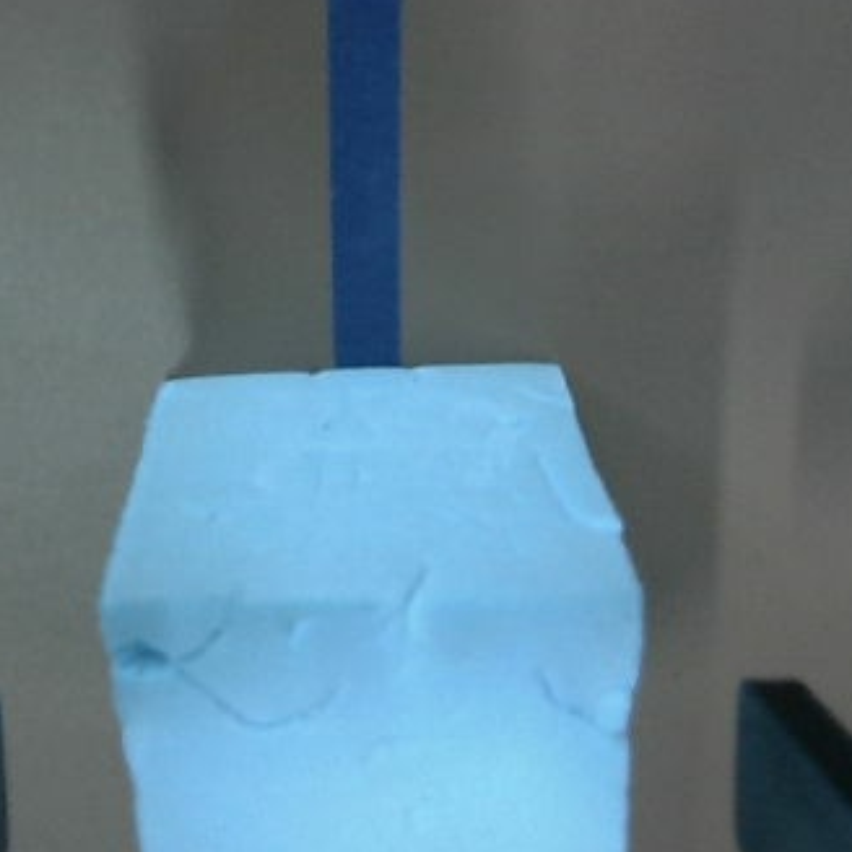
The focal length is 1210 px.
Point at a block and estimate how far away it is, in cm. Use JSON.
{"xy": [370, 616], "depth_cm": 12.7}
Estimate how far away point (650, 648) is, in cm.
19.8
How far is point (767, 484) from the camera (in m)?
0.186
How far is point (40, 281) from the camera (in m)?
0.182
